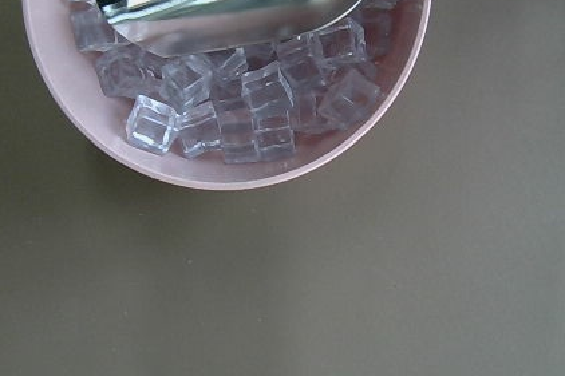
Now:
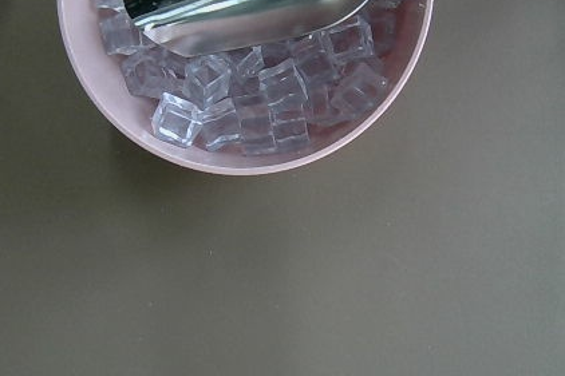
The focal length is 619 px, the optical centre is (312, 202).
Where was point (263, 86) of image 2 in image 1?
[245, 90]
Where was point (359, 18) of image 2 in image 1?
[350, 20]
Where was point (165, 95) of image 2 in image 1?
[140, 98]
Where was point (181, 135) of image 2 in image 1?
[157, 141]
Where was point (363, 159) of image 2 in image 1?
[354, 168]
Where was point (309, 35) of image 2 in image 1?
[297, 36]
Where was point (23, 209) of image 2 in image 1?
out of view
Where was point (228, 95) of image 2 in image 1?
[209, 98]
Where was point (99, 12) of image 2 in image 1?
[71, 5]
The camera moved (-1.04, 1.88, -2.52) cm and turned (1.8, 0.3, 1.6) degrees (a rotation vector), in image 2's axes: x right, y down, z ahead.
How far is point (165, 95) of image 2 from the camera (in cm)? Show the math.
In image 1: (140, 98)
Lens distortion: small
Without the rotation = (140, 98) rotated by (-1.8, -0.3, -1.6) degrees = (135, 123)
Disparity in x = 135 - 165 = -30 px
Pixels from centre = 135 - 312 = -177 px
Depth = (focal length * move right - pixels from centre * move ahead) / disparity = (619 * (-1.04) - (-177) * (-2.52)) / (-30) = (-643.76 - 446.04) / (-30) = -1089.8 / (-30) = 36.3 cm
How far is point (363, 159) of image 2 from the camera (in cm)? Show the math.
In image 1: (354, 168)
Lens distortion: small
Without the rotation = (354, 168) rotated by (-1.8, -0.3, -1.6) degrees = (350, 186)
Disparity in y = 186 - 159 = 27 px
Pixels from centre = 186 - 202 = -16 px
Depth = (focal length * move down - pixels from centre * move ahead) / disparity = (619 * 1.88 - (-16) * (-2.52)) / 27 = (1163.72 - 40.32) / 27 = 1123.4 / 27 = 41.6 cm
